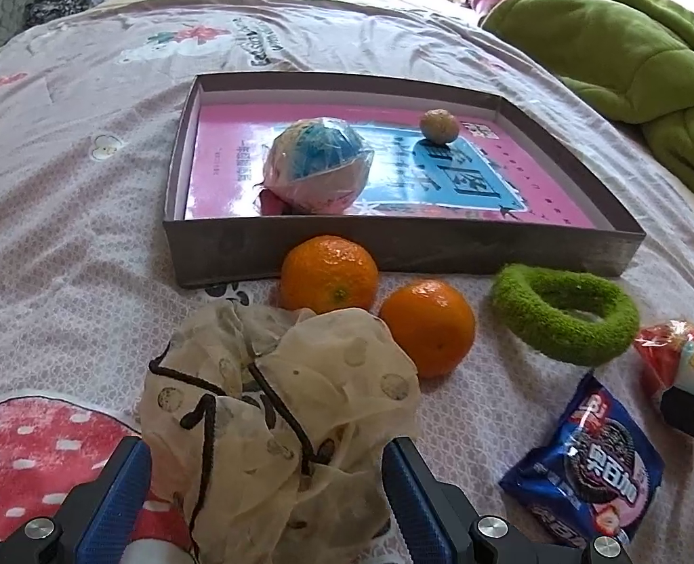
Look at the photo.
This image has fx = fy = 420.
Compared with the surface at [238, 417], is the surface at [446, 32] closer to the camera? Yes or no?
Answer: No.
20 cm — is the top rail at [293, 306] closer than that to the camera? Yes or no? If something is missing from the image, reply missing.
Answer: missing
